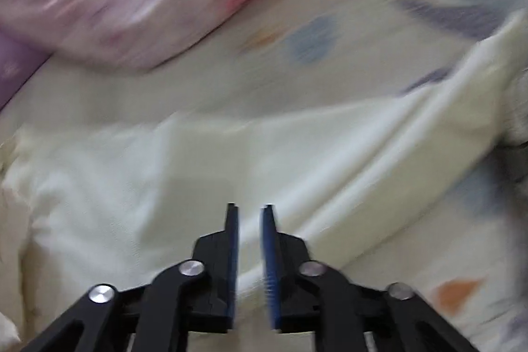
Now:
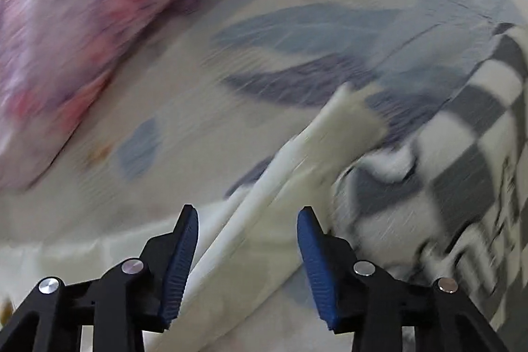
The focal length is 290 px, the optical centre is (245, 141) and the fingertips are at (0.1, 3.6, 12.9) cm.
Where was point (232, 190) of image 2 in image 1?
[413, 88]
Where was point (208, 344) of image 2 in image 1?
[379, 243]
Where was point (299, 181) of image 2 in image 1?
[492, 74]
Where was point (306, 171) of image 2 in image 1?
[498, 66]
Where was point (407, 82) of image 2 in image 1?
out of view
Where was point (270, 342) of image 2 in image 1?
[434, 251]
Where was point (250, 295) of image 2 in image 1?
[432, 185]
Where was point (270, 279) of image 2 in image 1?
[450, 172]
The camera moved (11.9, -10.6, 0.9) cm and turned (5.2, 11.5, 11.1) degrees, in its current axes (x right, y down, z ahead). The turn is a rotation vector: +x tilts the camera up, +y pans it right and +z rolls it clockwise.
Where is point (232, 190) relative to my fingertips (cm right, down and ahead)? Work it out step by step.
Same point in image 1: (413, 88)
Lens distortion: too large to triangulate
Depth by eye ≈ 29.2 cm
Right of the camera ≈ -1.3 cm
Down from the camera ≈ 5.1 cm
Offset = (right, down, depth) - fingertips = (-1.3, 5.1, 29.2) - (0.1, 3.6, 12.9) = (-1.4, 1.5, 16.3) cm
Would closing now pinch that exact spot? no
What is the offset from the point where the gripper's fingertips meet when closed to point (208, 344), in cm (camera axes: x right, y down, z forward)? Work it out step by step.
Same point in image 1: (379, 243)
Lens distortion: too large to triangulate
Depth by eye ≈ 23.5 cm
Right of the camera ≈ -3.7 cm
Down from the camera ≈ 20.3 cm
Offset = (right, down, depth) - fingertips = (-3.7, 20.3, 23.5) - (0.1, 3.6, 12.9) = (-3.8, 16.7, 10.6) cm
Would closing now pinch that exact spot? no
